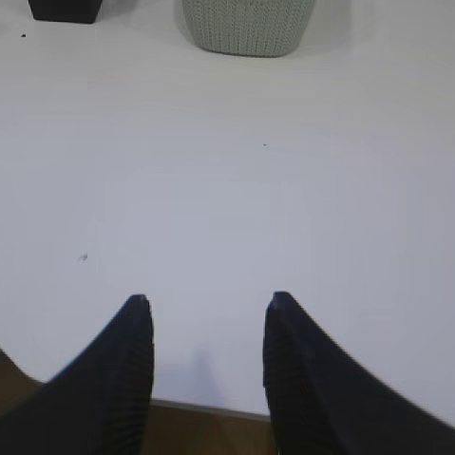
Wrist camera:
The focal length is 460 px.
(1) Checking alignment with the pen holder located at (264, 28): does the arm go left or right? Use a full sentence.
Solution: In the photo, the pen holder located at (264, 28) is found to the right of the gripper.
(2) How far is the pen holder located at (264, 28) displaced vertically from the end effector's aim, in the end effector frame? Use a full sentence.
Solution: The TCP, moving up or down in the tool frame to center on the pen holder located at (264, 28), needs to go 4.3 centimetres up.
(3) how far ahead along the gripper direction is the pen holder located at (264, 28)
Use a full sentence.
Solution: The gripper's remaining advance to be level with the pen holder located at (264, 28) is 42.1 centimetres.
